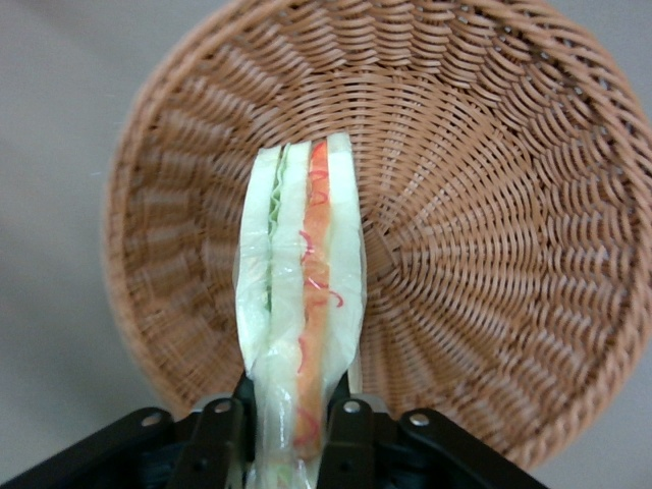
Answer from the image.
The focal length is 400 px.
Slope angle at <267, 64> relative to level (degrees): 62 degrees
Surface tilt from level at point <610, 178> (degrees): 65 degrees
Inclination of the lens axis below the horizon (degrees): 77 degrees
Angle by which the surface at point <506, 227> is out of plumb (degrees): 82 degrees
